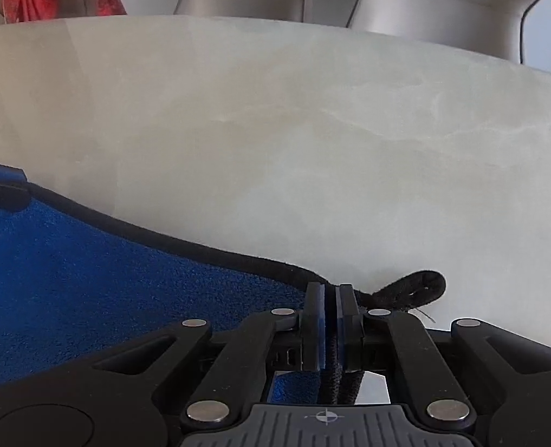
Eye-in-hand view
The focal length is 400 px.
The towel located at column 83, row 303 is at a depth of 192 mm.
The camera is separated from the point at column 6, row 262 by 213 mm.
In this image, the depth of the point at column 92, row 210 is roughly 239 mm.
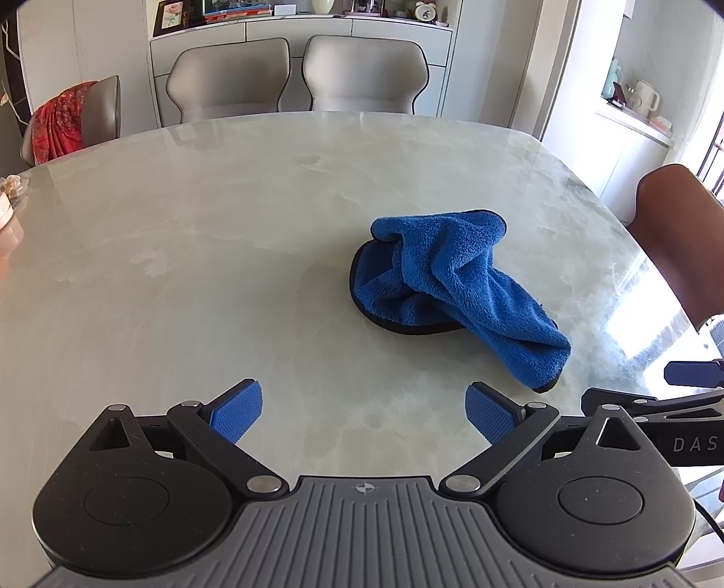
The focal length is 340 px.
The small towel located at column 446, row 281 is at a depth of 245 mm.
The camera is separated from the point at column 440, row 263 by 248 mm.
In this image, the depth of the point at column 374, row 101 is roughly 1088 mm.
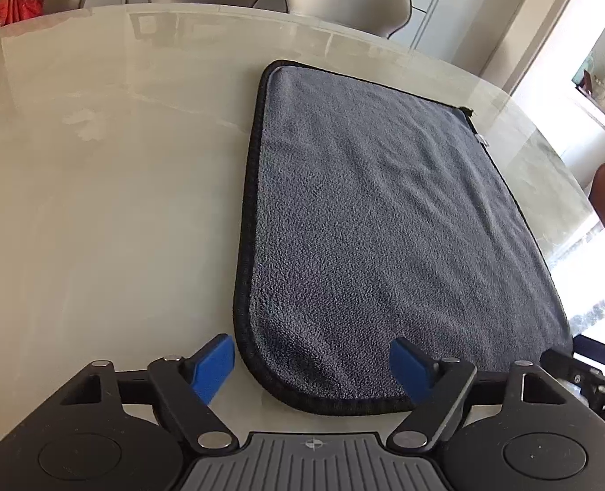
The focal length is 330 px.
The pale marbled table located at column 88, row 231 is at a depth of 178 mm.
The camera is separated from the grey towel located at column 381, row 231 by 225 mm.
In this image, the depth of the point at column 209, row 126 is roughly 262 mm.
